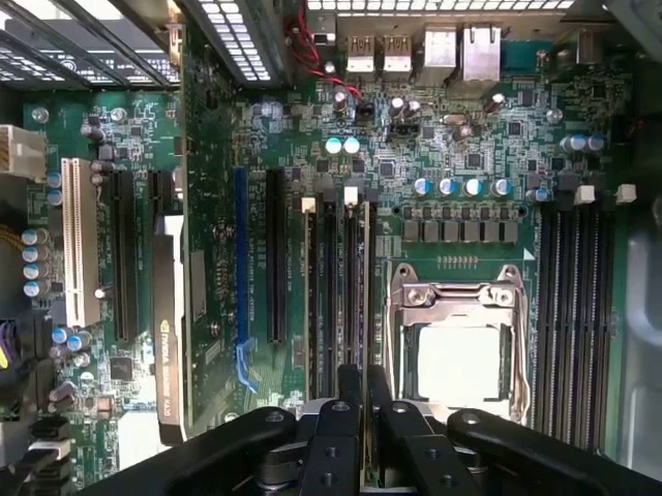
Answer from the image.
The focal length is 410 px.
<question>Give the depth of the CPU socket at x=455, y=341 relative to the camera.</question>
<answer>8.3 inches</answer>
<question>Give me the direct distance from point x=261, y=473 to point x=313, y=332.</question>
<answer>4.8 inches</answer>
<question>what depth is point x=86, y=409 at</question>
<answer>8.8 inches</answer>
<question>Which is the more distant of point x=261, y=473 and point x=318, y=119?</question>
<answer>point x=318, y=119</answer>
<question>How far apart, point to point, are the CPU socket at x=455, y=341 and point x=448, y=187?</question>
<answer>3.1 inches</answer>
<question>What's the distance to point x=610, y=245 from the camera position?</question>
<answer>8.3 inches</answer>
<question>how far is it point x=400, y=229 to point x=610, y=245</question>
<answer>4.3 inches</answer>
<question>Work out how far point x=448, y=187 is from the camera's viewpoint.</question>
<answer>8.1 inches</answer>
